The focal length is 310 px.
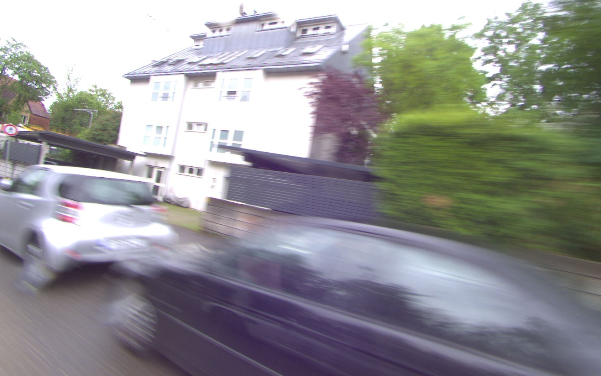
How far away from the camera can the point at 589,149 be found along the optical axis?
230 inches

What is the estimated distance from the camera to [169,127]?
787 inches

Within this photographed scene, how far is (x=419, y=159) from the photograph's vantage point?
19.0ft

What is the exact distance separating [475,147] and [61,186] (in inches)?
250

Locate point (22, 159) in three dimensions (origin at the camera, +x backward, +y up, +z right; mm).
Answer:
(-17083, 1979, -15474)

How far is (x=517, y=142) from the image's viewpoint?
5.05 m

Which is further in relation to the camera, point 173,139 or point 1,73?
point 1,73

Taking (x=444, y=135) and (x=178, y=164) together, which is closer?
(x=444, y=135)

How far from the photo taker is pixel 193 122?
19.8 m

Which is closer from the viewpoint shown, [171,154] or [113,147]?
[171,154]

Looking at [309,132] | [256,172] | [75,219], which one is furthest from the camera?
[309,132]

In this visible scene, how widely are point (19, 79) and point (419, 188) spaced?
63698mm

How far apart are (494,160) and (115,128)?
83.1ft

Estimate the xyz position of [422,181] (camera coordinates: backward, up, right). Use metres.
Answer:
(-5.71, 0.26, 2.23)

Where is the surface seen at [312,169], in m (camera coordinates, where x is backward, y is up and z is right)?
(-9.25, 0.78, 0.32)

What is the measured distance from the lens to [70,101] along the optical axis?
176 ft

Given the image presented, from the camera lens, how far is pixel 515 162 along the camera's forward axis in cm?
505

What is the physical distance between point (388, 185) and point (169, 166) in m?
17.7

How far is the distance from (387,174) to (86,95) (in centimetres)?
6405

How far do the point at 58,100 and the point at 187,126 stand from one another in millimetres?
50380

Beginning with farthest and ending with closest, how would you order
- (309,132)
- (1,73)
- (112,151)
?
(1,73)
(112,151)
(309,132)

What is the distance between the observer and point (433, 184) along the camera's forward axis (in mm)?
5637

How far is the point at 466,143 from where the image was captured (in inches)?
212
